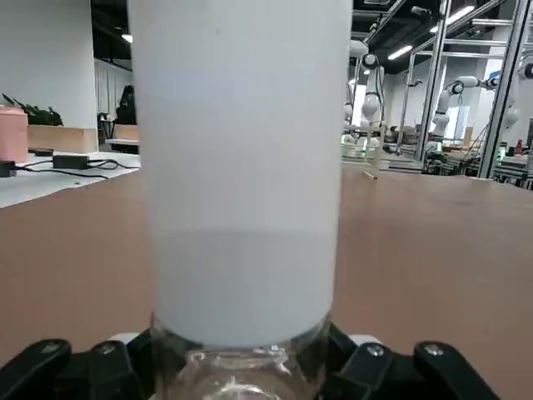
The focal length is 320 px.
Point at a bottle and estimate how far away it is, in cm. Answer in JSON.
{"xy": [241, 78], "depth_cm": 7.4}
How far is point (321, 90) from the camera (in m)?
0.081
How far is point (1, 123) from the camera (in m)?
0.884
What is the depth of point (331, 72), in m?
0.082
